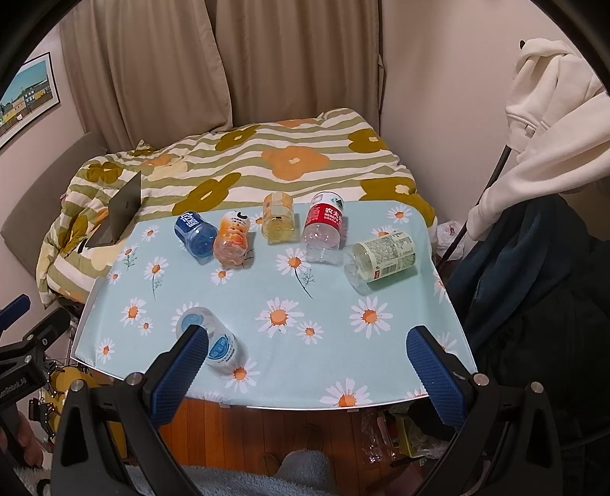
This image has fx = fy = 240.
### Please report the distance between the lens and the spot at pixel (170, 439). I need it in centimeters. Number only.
69.6

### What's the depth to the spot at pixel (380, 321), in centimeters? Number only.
32.0

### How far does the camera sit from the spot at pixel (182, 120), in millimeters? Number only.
1285

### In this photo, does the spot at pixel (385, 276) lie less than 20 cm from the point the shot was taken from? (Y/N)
N.

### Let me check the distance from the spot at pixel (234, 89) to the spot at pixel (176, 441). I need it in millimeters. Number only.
1968

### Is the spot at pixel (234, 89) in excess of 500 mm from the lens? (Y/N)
Y.

